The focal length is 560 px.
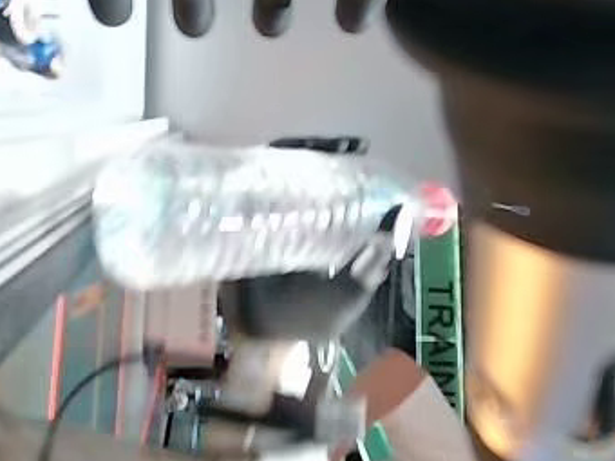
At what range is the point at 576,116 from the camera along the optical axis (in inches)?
2.82

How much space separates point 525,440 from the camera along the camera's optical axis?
139mm

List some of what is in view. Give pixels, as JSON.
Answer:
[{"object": "bottle", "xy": [241, 216]}]

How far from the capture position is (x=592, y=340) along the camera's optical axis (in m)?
0.11

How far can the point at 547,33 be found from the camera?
0.07 m

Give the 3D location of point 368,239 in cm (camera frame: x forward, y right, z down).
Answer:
(30.8, 3.1, 0.4)

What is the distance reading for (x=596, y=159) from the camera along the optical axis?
0.08m

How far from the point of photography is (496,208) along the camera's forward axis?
0.09 metres

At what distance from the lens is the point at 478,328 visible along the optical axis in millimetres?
120

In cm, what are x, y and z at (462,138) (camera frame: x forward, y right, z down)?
(8.8, 2.3, -1.4)

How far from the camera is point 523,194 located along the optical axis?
0.09 meters
